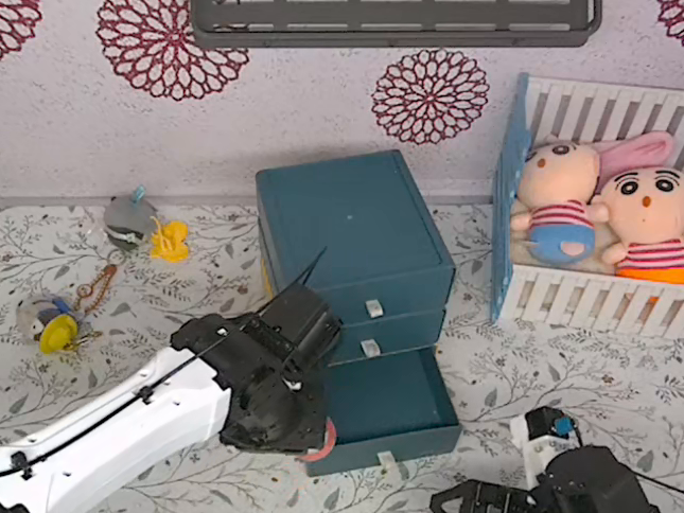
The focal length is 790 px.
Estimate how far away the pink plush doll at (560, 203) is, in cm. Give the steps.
Real size ≈ 16.9 cm
Edge pixels: (560, 143), (560, 263)
Size in the image = 263 − 143 = 120 px
Distance from the camera = focal length × real size / size in the image = 790 × 16.9 / 120 = 111.3 cm
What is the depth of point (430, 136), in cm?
120.9
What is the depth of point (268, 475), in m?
0.953
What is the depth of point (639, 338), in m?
1.076
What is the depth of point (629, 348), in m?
1.074
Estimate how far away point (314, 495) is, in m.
0.936
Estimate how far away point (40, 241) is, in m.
1.206
